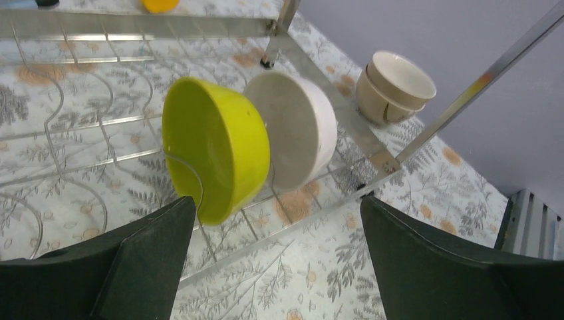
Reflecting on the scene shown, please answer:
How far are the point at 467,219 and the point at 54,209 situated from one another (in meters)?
0.52

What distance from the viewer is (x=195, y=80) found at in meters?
0.20

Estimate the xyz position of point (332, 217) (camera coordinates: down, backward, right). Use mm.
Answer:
(65, -344, 60)

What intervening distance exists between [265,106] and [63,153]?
0.650ft

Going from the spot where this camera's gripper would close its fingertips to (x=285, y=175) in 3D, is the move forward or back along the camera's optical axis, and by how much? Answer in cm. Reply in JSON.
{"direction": "forward", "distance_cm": 11.3}

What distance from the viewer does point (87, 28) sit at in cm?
28.5

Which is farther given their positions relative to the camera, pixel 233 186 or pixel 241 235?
pixel 241 235

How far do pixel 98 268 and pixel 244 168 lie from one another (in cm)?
11.9

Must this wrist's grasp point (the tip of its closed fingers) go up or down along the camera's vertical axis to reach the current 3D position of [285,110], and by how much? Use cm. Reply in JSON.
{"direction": "up", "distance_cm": 6.4}

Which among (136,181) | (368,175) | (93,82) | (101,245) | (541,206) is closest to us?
(101,245)

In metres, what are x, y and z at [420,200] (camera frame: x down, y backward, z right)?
(0.055, -0.421, 0.202)

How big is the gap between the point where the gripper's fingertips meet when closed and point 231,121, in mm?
62

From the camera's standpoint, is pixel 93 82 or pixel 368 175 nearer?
pixel 93 82

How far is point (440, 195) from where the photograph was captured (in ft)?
1.46

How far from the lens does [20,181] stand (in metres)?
0.24

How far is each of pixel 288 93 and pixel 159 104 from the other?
18.9cm

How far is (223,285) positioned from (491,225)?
1.413 feet

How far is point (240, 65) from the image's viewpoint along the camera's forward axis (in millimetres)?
449

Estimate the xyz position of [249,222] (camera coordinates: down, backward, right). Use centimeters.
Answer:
(6.2, -30.0, -3.5)

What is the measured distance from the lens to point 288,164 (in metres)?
0.26

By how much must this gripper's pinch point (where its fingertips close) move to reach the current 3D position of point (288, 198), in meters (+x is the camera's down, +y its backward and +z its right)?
(0.022, -0.186, 0.008)

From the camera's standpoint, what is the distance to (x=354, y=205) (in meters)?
0.37

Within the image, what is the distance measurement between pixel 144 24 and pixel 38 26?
95 millimetres

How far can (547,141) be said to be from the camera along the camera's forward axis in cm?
50.4

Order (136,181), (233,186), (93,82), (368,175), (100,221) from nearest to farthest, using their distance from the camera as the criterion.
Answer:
(233,186) → (100,221) → (136,181) → (93,82) → (368,175)

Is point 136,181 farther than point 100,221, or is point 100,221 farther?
point 136,181

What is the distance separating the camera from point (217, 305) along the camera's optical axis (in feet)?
0.80
